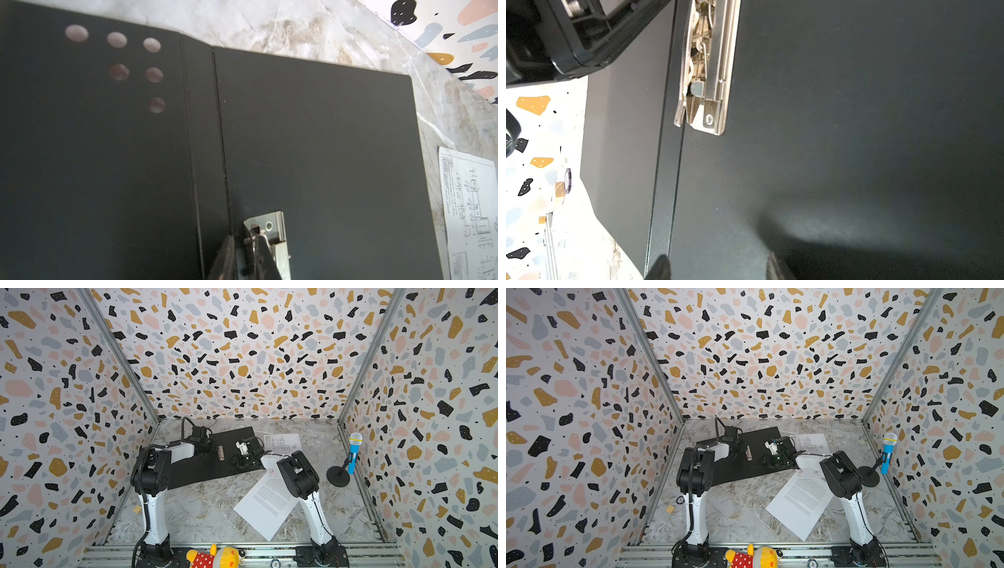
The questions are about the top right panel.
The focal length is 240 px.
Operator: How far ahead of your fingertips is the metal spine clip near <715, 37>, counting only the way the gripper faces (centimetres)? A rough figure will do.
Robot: The approach depth from the fingertips to the metal spine clip near <715, 37> is about 7cm.
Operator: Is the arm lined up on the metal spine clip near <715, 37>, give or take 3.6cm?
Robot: no
